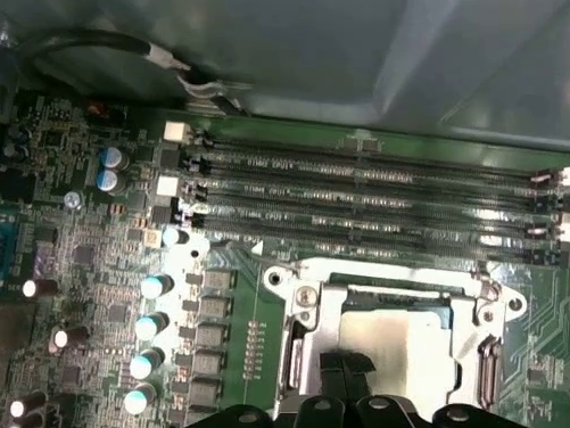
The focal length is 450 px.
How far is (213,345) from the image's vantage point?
0.173m

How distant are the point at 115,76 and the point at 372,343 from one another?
0.132 m

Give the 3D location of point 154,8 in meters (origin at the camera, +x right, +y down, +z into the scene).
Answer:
(-0.033, -0.052, 0.114)

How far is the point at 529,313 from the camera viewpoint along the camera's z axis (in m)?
0.172

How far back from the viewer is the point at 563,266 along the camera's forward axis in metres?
0.159

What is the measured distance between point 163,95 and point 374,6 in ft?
0.324

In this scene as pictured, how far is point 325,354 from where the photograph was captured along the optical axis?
0.163 meters

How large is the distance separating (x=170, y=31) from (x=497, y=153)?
0.129 meters

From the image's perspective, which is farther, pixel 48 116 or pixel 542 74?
pixel 48 116

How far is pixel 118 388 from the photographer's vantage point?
0.176 metres

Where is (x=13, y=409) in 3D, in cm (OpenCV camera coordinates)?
(-9.6, 6.9, 16.6)

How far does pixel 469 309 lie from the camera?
0.165m

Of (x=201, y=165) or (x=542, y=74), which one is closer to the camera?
(x=542, y=74)

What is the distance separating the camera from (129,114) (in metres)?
0.183

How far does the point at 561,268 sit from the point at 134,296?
160 mm

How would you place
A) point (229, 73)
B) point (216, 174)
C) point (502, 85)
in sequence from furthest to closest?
point (216, 174) → point (229, 73) → point (502, 85)

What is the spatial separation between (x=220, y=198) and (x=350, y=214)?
51 mm

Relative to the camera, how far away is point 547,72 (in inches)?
4.42

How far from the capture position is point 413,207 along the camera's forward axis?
0.573 ft

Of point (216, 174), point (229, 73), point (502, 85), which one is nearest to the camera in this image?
point (502, 85)

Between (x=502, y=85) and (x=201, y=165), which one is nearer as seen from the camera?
(x=502, y=85)

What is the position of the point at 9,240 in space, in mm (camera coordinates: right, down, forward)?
(-106, 10, 180)

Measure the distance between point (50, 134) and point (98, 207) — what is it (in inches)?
1.39
